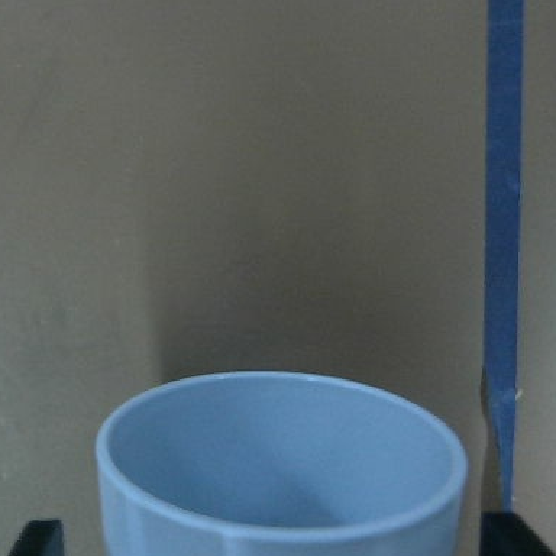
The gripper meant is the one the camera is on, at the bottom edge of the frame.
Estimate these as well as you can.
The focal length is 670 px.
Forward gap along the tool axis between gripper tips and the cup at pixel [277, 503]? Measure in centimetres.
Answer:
2.1
